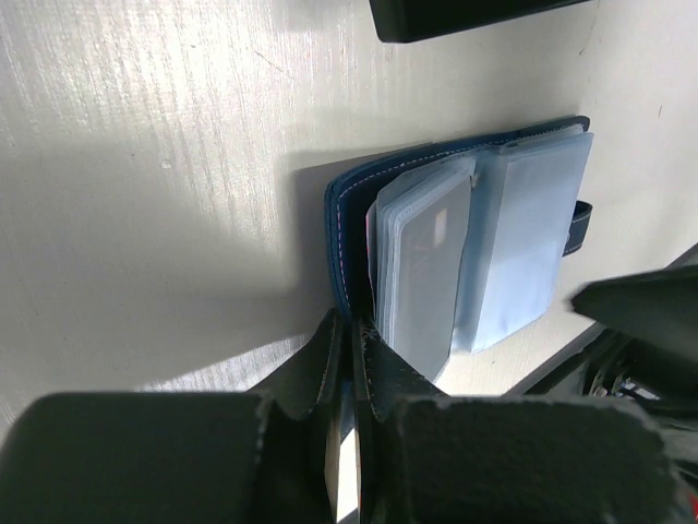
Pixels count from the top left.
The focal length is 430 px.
Report the depth value at the spot at (197, 382).
A. 0.126 m B. 0.063 m
A
Report the depth value at the spot at (430, 118).
A. 0.066 m B. 0.136 m
B
Report the depth value at the spot at (292, 329).
A. 0.069 m B. 0.017 m C. 0.140 m D. 0.034 m
C
Report the depth value at the spot at (568, 149).
A. 0.154 m B. 0.295 m C. 0.081 m D. 0.042 m
A
Report the depth value at the spot at (260, 305).
A. 0.023 m B. 0.072 m C. 0.040 m D. 0.128 m
D
Report the depth value at the spot at (361, 181).
A. 0.235 m B. 0.122 m
B
Looking at this photo, what's the depth of the spot at (245, 173)?
A. 0.107 m B. 0.158 m C. 0.344 m D. 0.233 m
A
